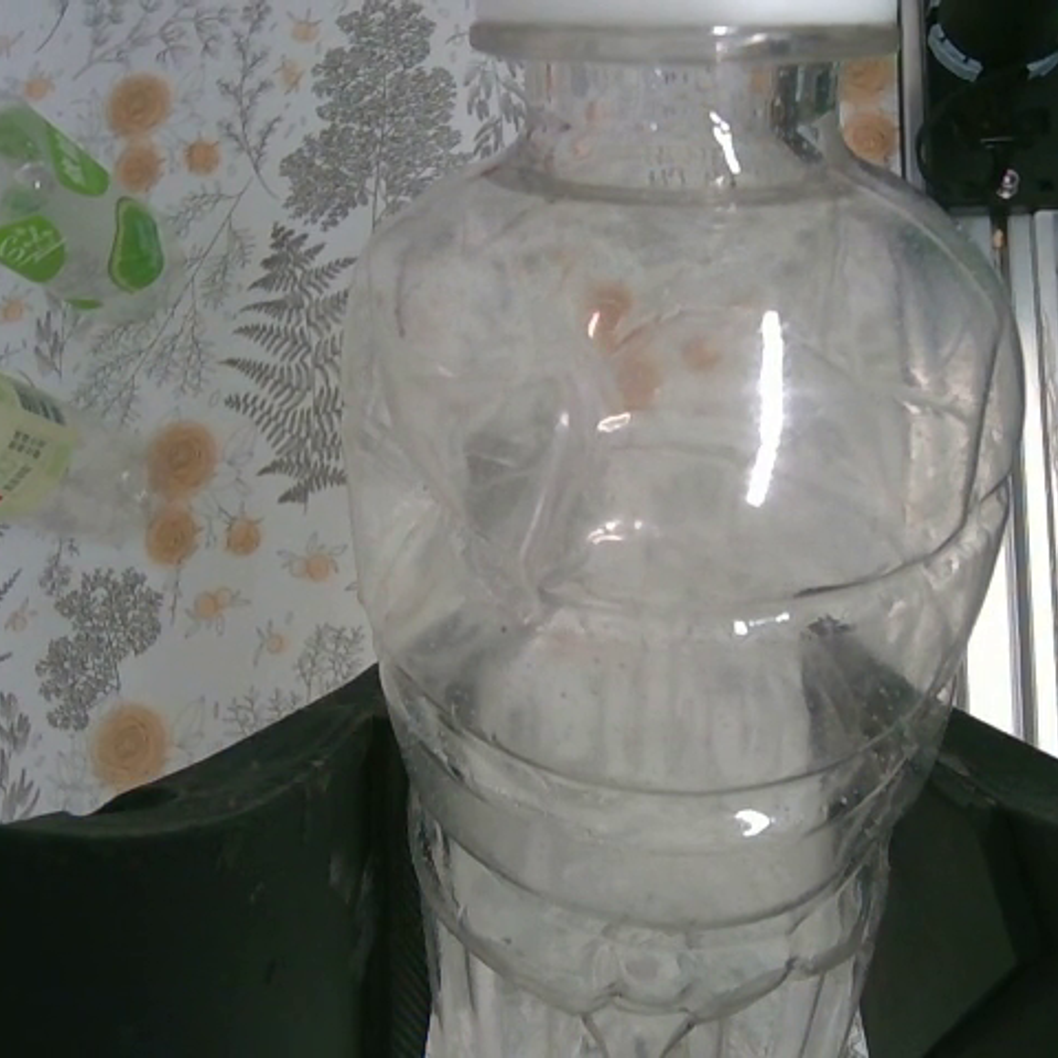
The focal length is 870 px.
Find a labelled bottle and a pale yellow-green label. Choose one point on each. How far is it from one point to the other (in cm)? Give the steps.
Labelled bottle: at (27, 197), depth ≈ 36.9 cm
Pale yellow-green label: at (7, 441), depth ≈ 34.3 cm
Offset in the image plane ≈ 10.9 cm
Depth offset = 36.9 − 34.3 = 2.6 cm
Distance = √(offset in the image plane² + depth offset²) = √(10.9² + 2.6²) = 11.2 cm
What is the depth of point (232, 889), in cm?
6.2
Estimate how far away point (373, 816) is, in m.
0.09
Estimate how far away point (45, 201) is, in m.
0.37
